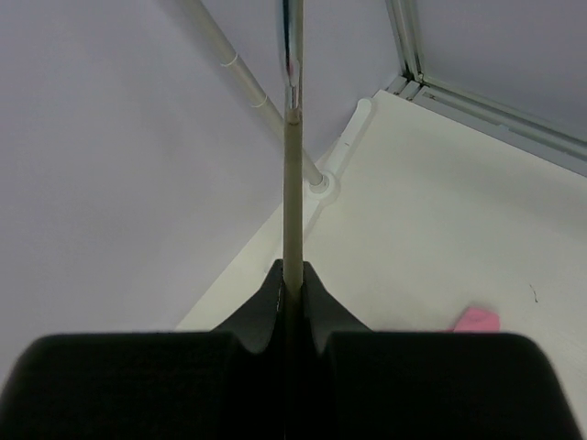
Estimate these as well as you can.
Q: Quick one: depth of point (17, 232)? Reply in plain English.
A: Roughly 0.393 metres from the viewpoint.
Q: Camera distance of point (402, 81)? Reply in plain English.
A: 0.680 metres, roughly.
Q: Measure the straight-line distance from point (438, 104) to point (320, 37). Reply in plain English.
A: That's roughly 0.249 metres.
